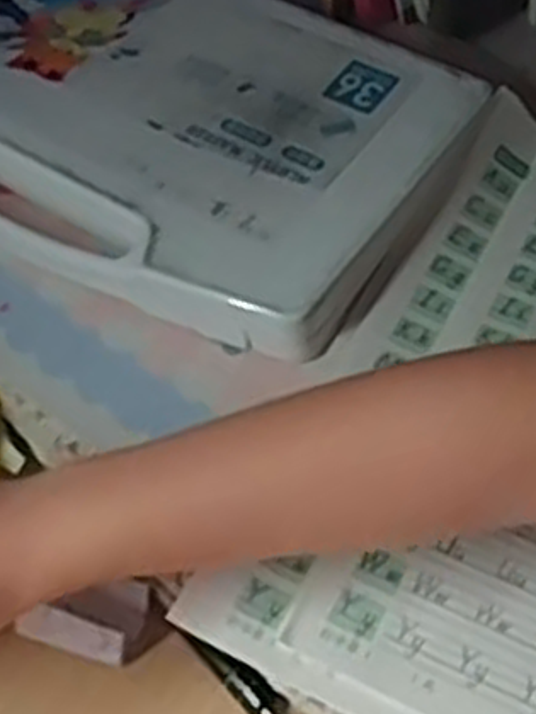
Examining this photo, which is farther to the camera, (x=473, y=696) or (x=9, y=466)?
(x=9, y=466)

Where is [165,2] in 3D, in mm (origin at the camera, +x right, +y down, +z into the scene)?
(-50, -172, 553)

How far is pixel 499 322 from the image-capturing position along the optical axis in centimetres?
45.6

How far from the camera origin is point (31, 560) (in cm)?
36.4

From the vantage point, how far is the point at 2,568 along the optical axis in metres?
0.363

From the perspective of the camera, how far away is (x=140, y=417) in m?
0.455

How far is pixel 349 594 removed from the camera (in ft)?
1.320

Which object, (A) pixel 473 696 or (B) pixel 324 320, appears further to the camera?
(B) pixel 324 320

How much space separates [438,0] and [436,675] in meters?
0.322

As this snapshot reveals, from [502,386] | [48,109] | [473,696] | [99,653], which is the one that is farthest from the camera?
[48,109]

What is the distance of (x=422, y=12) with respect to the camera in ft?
1.838

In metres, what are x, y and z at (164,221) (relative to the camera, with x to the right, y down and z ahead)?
(-0.042, -0.055, 0.469)

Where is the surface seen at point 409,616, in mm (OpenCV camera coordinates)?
(47, 85, 396)

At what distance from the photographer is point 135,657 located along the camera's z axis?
44.7 cm

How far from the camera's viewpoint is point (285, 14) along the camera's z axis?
53.4 centimetres

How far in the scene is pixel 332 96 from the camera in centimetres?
50.4

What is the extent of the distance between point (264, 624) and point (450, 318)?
13.9cm

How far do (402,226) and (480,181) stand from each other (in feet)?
0.146

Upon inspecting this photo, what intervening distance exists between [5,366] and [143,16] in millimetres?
184

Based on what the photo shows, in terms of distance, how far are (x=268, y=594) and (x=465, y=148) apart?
0.671ft

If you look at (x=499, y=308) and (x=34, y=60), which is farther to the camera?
(x=34, y=60)

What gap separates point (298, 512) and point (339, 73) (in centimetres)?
23.0

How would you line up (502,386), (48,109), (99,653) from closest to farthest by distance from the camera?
(502,386), (99,653), (48,109)
